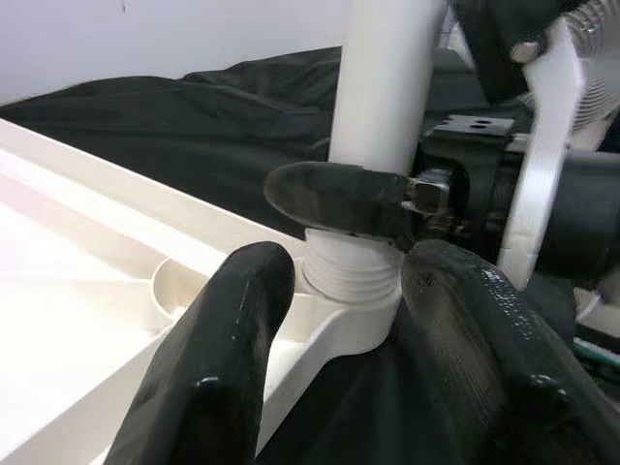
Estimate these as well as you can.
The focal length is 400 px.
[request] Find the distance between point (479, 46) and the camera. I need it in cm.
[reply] 11.2 cm
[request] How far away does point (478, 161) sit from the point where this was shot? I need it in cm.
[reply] 12.5 cm
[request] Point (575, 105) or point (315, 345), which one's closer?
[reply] point (575, 105)
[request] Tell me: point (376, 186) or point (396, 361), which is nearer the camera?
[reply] point (376, 186)
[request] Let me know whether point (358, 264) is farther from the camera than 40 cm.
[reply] no
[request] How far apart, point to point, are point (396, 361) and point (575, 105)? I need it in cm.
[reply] 13.6 cm
